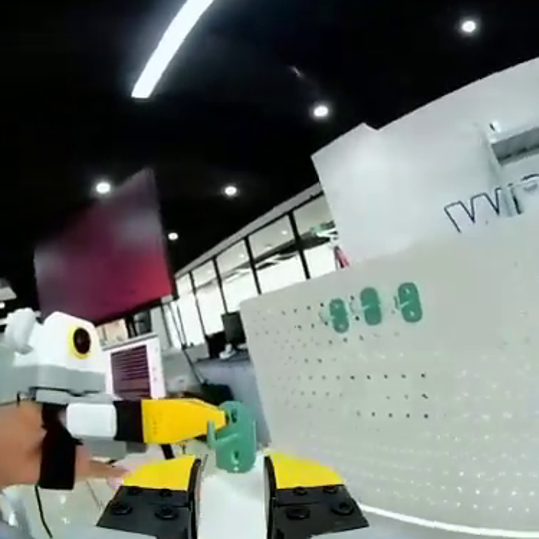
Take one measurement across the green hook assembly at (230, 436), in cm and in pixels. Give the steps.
True size ≈ 2.9 cm
Edge pixels: (207, 436), (258, 436)
Size in the image = 258 - 207 = 51 px
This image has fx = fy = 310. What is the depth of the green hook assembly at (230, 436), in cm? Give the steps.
Depth = focal length × true size / size in the image = 310 × 2.9 / 51 = 17.6 cm
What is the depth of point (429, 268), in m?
0.265
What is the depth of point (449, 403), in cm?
26.4
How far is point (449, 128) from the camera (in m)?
1.719
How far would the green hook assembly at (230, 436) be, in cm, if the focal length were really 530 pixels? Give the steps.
Depth = focal length × true size / size in the image = 530 × 2.9 / 51 = 30.1 cm
